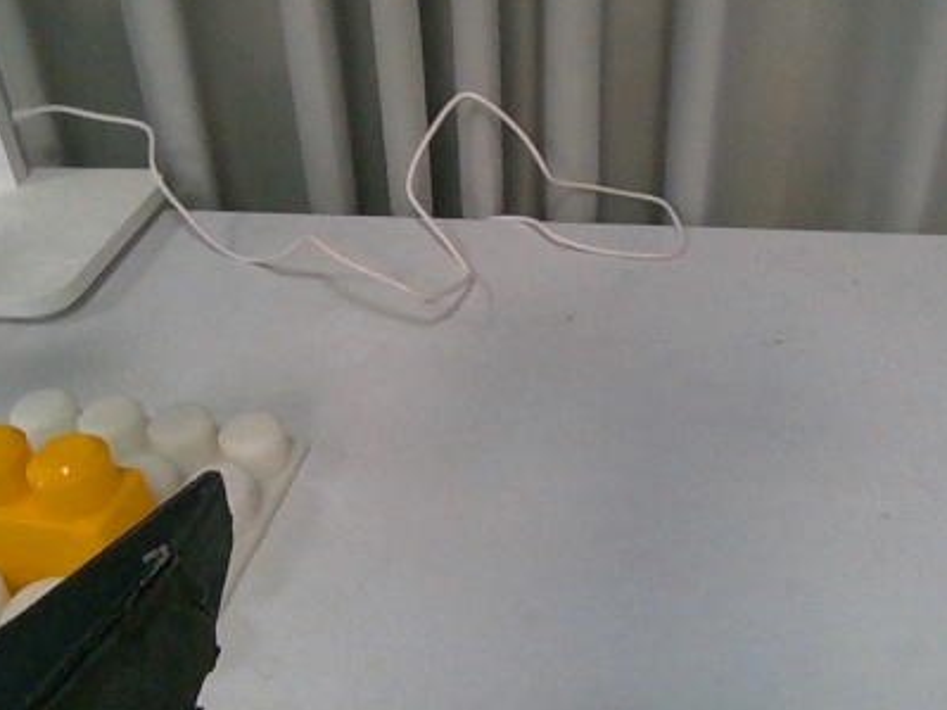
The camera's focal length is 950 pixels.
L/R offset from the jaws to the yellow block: 17.1 cm left
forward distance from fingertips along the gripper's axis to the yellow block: 15.2 cm
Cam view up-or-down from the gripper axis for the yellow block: down
